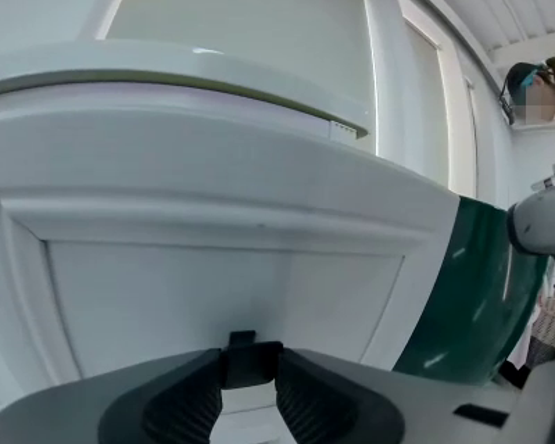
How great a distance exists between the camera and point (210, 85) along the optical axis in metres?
0.224

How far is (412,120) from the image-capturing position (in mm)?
1140

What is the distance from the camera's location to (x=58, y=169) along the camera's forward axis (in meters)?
0.060

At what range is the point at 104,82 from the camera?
175 mm

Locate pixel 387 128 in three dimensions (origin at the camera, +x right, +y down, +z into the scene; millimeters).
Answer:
(649, -555, 1151)

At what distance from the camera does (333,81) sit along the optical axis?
1.086 m

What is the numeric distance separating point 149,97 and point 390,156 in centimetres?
123.7

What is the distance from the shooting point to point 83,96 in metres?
0.165

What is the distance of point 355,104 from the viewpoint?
0.318m

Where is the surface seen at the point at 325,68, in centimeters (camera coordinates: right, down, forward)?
(28.4, -85.9, 106.3)

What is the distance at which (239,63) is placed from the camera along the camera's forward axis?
23.1 cm

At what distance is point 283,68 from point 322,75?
9.10 inches

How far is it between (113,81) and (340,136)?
12.14 inches

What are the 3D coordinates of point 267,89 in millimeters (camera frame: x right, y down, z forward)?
(-9, -169, 248)

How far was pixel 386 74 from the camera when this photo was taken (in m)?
1.153
